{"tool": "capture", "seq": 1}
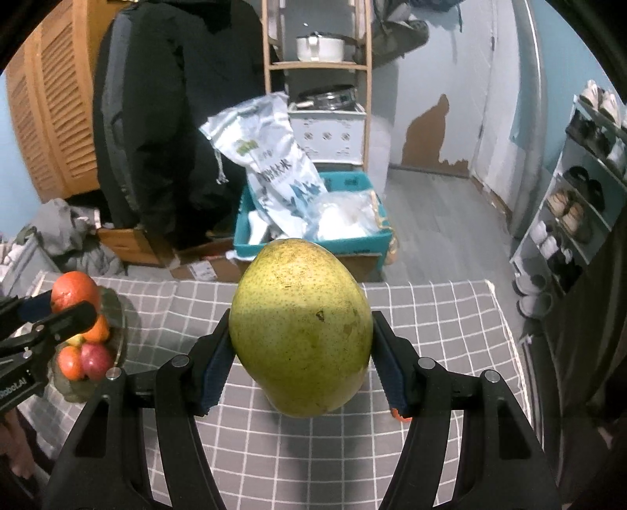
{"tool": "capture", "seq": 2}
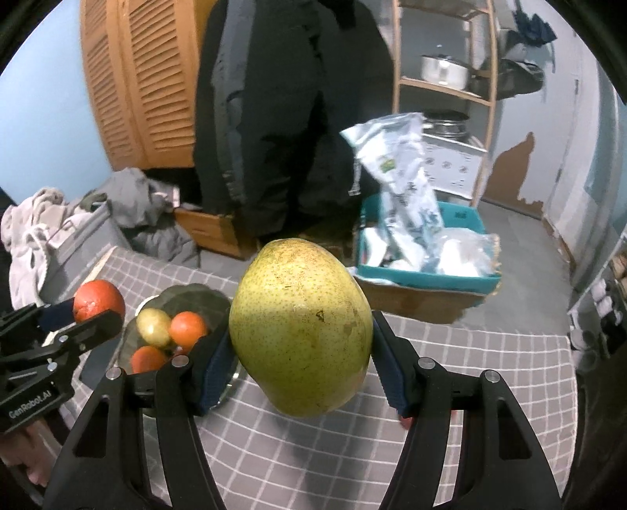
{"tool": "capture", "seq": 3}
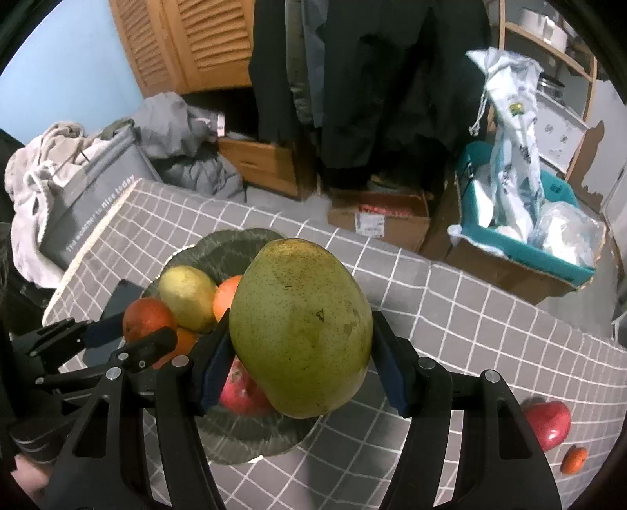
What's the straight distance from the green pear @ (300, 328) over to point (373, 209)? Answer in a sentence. The green pear @ (300, 328) and point (373, 209) sit about 63.5cm from each other.
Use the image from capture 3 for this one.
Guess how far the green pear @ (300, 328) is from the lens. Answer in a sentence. The distance between the lens and the green pear @ (300, 328) is 8.1cm.
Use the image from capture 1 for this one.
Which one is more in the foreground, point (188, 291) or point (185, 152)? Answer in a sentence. Looking at point (188, 291) and point (185, 152), what sits nearer the lens is point (188, 291).
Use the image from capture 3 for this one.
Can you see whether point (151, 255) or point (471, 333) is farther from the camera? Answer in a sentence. Comparing point (471, 333) and point (151, 255), the more distant object is point (151, 255).
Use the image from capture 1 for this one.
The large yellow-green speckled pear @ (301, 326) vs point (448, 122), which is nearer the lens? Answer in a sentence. When the large yellow-green speckled pear @ (301, 326) and point (448, 122) are compared by distance to the camera, the closer is the large yellow-green speckled pear @ (301, 326).
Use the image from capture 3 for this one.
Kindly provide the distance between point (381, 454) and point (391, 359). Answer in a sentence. The segment joining point (381, 454) and point (391, 359) has a length of 15.9cm.
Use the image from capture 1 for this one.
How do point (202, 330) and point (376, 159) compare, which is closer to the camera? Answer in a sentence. Of point (202, 330) and point (376, 159), the lower depth value goes to point (202, 330).
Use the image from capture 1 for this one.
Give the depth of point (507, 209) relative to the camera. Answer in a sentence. Looking through the camera, point (507, 209) is about 115.3cm away.
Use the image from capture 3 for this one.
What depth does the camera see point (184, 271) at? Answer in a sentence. Point (184, 271) has a depth from the camera of 23.5cm.
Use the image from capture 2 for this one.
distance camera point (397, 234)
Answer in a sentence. From the look of it, point (397, 234) is 52.5cm from the camera.
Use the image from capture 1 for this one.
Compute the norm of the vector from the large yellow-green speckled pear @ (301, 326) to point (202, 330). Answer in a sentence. The actual distance between the large yellow-green speckled pear @ (301, 326) and point (202, 330) is close to 32.6cm.
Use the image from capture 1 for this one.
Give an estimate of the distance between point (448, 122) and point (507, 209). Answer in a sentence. The distance from point (448, 122) to point (507, 209) is 69.7cm.
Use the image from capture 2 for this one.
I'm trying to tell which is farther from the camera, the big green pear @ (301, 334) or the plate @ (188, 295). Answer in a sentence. Of the big green pear @ (301, 334) and the plate @ (188, 295), the more distant from the viewpoint is the plate.
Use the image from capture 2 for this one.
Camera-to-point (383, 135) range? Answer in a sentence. Seen from the camera, point (383, 135) lies at a depth of 43.3cm.
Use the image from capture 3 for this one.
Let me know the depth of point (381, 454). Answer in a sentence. The depth of point (381, 454) is 15.1cm.
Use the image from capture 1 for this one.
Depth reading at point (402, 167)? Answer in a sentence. Looking through the camera, point (402, 167) is about 152.3cm away.
